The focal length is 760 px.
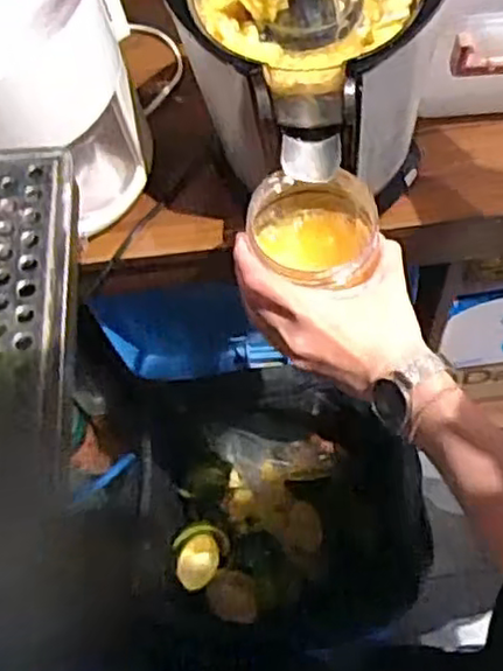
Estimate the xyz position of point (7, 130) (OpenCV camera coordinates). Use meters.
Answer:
(-0.167, -0.144, 0.531)

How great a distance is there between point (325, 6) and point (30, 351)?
0.267 meters

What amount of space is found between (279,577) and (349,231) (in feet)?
1.902

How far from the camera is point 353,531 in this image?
1012 mm

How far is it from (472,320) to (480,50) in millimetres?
437

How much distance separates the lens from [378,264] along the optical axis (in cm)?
50.8

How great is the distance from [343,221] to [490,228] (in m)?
0.161

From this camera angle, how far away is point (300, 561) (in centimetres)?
100.3

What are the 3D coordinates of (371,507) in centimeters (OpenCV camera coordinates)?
(16.2, 22.1, 102.9)

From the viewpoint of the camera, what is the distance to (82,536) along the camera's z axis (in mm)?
902

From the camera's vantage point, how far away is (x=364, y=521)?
101.8 centimetres

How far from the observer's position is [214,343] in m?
0.974

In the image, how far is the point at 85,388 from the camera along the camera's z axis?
1179mm

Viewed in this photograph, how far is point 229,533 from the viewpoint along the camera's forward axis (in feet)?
3.438

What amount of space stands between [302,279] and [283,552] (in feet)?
2.024

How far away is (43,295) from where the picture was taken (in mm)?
376

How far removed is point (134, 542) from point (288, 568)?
0.205 metres

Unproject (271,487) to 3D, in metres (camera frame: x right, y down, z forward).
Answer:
(0.031, 0.203, 1.085)
